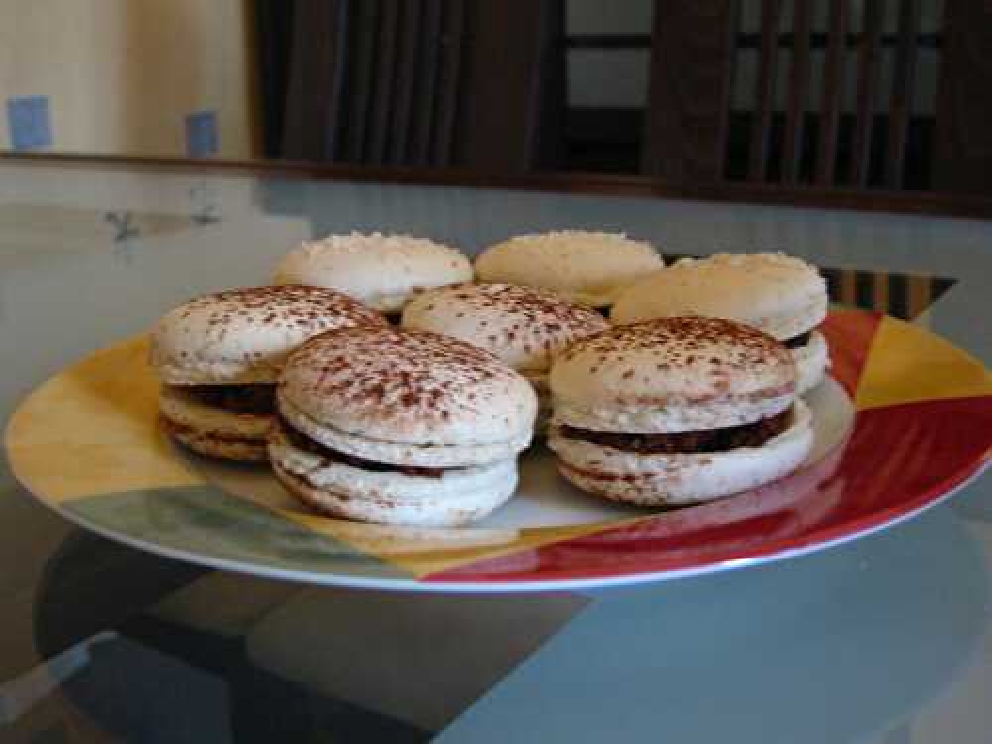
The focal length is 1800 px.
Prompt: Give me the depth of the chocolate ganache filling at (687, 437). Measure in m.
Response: around 0.351 m

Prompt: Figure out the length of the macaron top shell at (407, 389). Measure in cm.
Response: around 4.8 cm

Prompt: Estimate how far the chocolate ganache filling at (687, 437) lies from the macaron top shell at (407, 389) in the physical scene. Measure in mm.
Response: around 56 mm

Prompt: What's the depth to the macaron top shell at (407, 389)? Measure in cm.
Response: around 33.8 cm

